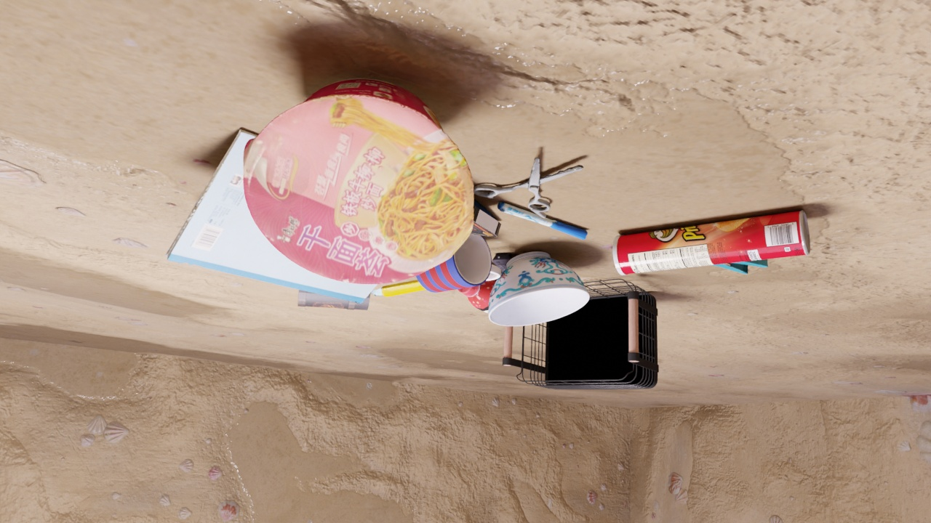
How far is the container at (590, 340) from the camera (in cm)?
111.7
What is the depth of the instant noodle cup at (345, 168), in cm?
54.8
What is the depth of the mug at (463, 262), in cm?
90.2
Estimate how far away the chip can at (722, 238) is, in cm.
79.4
